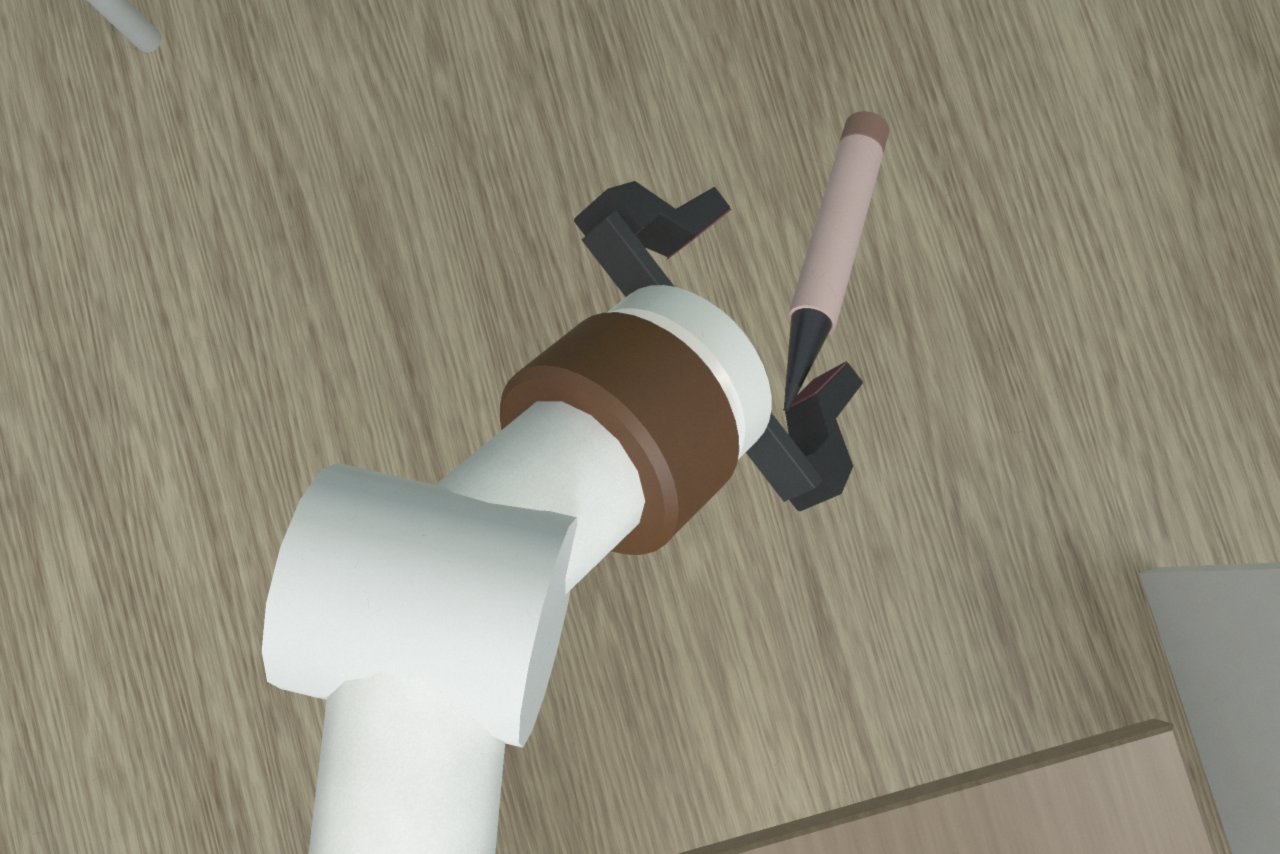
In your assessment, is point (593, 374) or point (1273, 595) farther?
point (1273, 595)

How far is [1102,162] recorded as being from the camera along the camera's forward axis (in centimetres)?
134.5

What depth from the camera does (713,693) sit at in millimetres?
1304

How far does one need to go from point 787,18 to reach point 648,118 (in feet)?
0.572

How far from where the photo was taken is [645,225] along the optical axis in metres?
0.465

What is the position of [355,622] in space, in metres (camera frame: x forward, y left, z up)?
(0.359, 0.075, -0.052)

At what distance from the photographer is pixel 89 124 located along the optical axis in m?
1.403

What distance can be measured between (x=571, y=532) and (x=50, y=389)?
1.144 meters

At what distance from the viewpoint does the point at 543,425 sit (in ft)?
1.349

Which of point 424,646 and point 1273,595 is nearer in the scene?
point 424,646

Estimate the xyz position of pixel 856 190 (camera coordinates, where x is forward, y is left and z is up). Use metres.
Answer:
(0.531, -0.085, 0.092)

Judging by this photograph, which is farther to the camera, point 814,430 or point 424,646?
point 814,430

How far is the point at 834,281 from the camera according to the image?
508mm

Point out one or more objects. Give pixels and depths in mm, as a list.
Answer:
- marker (833,244): 516 mm

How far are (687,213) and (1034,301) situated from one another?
931 mm

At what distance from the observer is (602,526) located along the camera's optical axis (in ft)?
1.336

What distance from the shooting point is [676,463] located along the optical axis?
41.2cm

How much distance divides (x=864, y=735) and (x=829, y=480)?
87.7 centimetres
